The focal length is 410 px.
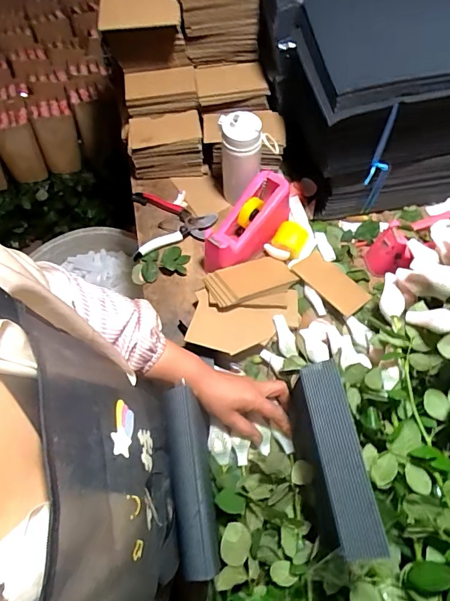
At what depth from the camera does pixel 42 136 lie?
1.539 meters

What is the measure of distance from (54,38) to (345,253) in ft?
5.575

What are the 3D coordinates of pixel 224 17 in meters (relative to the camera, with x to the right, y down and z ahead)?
(0.000, -0.541, 0.783)

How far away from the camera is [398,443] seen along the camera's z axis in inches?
20.50

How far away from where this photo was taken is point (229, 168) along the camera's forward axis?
80.9 cm

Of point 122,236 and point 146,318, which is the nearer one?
point 146,318

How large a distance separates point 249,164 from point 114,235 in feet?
2.519

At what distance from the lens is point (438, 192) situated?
81.2 centimetres

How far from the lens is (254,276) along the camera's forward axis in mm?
750

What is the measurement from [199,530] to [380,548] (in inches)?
7.59

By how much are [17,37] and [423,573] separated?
2226 mm

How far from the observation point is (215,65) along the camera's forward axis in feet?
2.775

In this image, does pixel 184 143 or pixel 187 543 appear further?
pixel 184 143

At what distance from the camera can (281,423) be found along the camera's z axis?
601 millimetres

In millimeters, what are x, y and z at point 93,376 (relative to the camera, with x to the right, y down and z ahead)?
(-110, 63, 346)

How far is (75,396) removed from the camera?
0.314 metres

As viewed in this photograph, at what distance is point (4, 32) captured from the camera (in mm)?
1791

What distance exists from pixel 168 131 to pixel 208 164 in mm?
109

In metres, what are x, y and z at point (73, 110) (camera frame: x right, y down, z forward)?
(-0.557, -0.702, 1.524)

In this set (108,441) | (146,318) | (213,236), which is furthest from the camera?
(213,236)

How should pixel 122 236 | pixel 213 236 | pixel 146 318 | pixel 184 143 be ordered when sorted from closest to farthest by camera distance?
pixel 146 318 → pixel 213 236 → pixel 184 143 → pixel 122 236

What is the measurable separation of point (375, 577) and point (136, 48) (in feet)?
3.215
